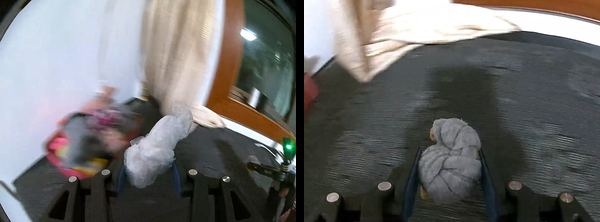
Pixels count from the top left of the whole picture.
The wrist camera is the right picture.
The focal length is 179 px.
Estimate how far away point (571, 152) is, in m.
0.148
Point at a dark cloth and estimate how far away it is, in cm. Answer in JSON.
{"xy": [554, 117], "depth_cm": 18.2}
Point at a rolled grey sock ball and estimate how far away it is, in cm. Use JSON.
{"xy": [453, 164], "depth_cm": 10.0}
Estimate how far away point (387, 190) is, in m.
0.073
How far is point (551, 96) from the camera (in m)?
0.203
